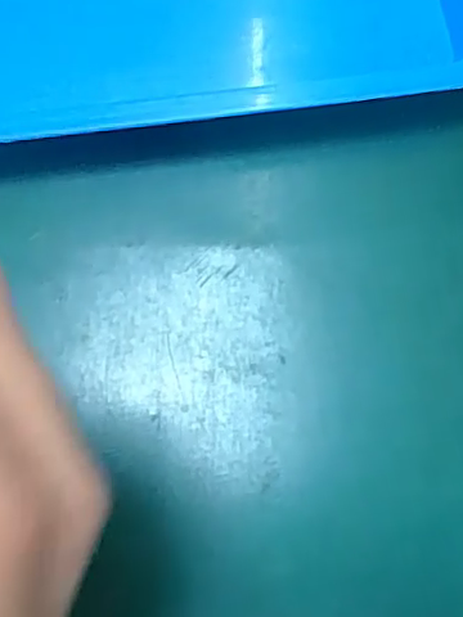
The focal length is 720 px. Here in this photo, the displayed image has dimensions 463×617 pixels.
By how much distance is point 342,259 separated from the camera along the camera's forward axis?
300 mm

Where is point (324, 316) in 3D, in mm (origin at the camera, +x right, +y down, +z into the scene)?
(38, 2, 295)

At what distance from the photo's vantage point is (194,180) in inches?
12.14

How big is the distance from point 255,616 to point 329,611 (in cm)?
2.5

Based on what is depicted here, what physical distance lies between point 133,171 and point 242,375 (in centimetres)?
9.9

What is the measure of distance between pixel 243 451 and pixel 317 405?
0.104 ft

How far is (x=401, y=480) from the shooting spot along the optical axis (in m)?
0.279

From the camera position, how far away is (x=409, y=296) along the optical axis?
0.970 feet

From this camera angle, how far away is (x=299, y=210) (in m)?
0.304

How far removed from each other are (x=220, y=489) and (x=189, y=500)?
0.011 metres

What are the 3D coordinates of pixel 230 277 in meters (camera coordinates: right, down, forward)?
(0.000, -0.014, 0.296)

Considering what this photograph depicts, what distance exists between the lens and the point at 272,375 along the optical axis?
0.944 ft

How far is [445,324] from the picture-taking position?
29.3 cm

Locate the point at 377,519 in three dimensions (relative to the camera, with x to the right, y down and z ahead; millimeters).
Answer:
(52, 71, 276)

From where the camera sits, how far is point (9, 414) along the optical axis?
108mm

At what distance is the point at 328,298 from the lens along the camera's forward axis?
29.6 centimetres
